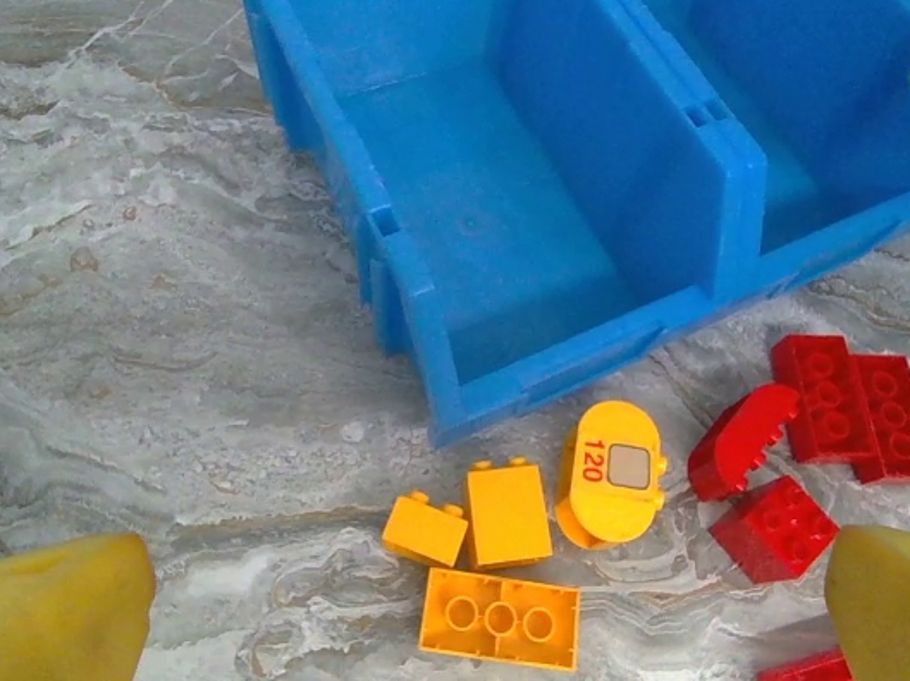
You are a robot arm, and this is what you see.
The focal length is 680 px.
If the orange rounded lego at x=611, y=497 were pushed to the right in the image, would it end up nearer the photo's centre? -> no
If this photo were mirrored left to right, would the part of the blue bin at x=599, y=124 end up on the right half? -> no
